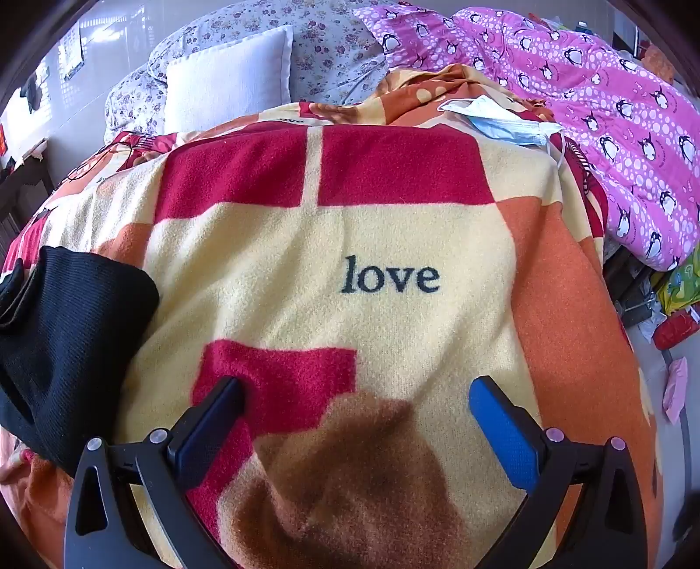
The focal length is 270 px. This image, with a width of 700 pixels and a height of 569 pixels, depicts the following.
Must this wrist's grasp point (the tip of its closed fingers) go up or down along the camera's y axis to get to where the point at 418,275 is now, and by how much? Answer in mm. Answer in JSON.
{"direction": "up", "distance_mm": 50}

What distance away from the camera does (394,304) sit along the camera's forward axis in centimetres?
13.5

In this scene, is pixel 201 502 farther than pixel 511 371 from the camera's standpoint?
No

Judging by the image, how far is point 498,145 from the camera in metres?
0.176

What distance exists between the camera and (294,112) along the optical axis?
1.400 ft

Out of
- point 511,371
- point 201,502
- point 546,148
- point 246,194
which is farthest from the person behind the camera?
point 546,148

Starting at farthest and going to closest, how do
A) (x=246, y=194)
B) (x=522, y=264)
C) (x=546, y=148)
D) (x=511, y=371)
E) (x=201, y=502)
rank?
(x=546, y=148), (x=246, y=194), (x=522, y=264), (x=511, y=371), (x=201, y=502)

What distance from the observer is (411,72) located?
15.85 inches

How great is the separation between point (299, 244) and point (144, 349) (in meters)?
0.113

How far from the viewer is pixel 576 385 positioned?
3.87 inches

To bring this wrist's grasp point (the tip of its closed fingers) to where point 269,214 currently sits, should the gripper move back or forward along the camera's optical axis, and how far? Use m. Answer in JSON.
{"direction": "forward", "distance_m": 0.031}

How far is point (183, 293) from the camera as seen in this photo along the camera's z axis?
0.137m

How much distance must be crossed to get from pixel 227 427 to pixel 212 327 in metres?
0.059

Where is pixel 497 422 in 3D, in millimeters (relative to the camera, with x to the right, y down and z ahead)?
(52, 44, 80)

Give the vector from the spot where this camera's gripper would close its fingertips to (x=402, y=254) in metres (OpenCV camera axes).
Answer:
(0.026, -0.063, 0.024)

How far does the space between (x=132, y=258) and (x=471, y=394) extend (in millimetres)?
234

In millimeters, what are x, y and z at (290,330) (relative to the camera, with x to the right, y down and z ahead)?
(-30, 14, 123)

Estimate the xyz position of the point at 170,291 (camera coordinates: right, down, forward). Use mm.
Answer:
(-114, -6, 138)

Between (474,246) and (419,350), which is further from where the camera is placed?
(474,246)

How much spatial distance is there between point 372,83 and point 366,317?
2.449ft

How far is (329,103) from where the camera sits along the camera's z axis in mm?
581

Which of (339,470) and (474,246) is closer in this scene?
(339,470)

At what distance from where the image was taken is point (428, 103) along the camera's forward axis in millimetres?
409

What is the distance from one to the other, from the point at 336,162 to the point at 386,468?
17.9 centimetres

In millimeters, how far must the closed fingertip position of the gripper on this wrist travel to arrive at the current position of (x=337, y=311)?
33

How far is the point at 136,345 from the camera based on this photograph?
0.384 feet

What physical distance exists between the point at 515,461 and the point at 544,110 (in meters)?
0.784
